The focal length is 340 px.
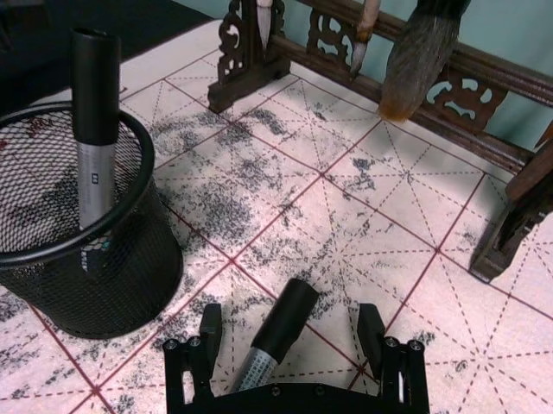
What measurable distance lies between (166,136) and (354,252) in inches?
7.11

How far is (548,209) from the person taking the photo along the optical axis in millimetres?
184

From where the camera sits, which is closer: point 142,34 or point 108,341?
point 108,341

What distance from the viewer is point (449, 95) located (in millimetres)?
212

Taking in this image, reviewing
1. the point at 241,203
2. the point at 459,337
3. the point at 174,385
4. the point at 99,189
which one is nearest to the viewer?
the point at 174,385

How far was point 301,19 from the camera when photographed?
361 millimetres

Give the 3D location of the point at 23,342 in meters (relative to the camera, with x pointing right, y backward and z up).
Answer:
(-0.136, -0.183, -0.074)

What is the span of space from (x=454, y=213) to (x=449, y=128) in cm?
6.7

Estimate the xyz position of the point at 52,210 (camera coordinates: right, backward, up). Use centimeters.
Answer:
(-14.1, -21.4, -0.2)

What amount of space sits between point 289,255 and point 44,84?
0.974 ft

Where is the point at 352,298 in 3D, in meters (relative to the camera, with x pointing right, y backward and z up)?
(0.047, -0.208, -0.056)

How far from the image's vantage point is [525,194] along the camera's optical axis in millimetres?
208

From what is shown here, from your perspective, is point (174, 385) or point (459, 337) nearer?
point (174, 385)

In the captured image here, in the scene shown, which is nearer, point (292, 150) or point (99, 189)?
point (99, 189)

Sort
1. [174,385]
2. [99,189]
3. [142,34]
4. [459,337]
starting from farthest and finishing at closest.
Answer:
1. [142,34]
2. [459,337]
3. [99,189]
4. [174,385]

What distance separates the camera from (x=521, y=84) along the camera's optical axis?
7.12 inches

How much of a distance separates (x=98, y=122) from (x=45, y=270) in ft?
0.205

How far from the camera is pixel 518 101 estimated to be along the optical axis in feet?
0.900

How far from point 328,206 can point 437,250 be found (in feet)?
0.262

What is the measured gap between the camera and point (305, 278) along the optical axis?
215 millimetres

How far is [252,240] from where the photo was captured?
22.9 cm

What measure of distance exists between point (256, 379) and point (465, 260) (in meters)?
0.157

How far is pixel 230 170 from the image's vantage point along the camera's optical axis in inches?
10.47
